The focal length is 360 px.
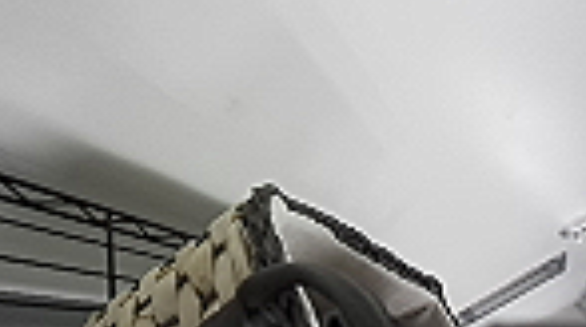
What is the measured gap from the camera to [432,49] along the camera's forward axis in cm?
43.2

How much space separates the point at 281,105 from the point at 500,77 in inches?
13.37

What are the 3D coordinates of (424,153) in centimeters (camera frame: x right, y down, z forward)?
(20.8, -1.5, 57.0)

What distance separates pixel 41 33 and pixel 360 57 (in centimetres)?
29.4

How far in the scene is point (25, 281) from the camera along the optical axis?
1.341 feet

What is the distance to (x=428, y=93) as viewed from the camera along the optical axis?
0.483 metres

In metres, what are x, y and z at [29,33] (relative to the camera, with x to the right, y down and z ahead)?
(-0.194, -0.095, 0.260)

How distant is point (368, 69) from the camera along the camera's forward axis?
41.3 cm

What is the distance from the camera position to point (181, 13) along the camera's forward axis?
29.4cm

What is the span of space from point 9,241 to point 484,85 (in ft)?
2.039

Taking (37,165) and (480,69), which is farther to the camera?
(480,69)

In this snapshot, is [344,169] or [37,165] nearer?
[37,165]

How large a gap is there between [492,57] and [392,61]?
0.547 feet

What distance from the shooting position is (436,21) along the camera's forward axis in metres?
0.407

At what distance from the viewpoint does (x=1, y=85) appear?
0.900 feet

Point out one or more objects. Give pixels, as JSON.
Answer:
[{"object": "basket", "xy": [197, 277]}]

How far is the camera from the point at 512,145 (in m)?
0.659
